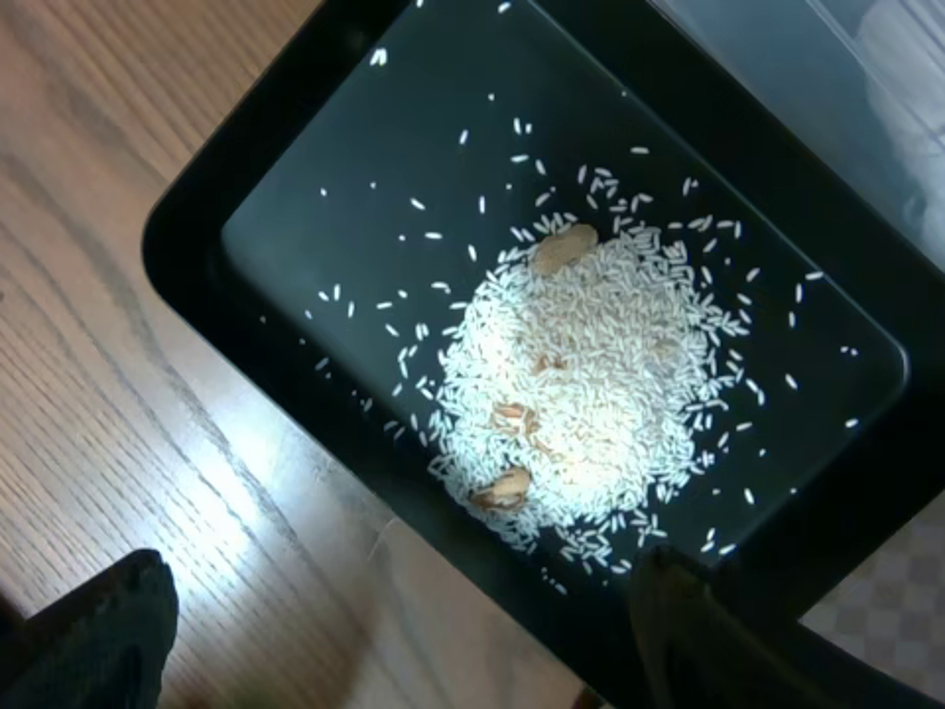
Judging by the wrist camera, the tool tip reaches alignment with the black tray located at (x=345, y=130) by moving up.
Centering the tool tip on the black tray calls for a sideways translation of 2.1 centimetres left.
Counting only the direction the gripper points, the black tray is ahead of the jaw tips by 20.1 centimetres.
